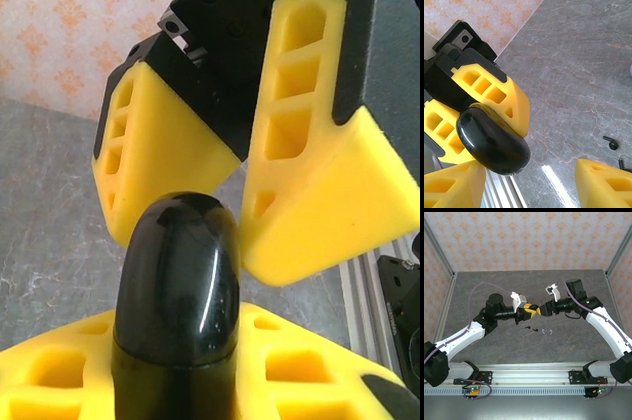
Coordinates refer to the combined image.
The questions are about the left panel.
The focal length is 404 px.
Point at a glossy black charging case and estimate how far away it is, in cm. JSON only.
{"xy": [177, 286], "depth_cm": 6.0}
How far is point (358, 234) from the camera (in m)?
0.083
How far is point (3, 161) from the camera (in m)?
0.574
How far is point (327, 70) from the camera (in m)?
0.078
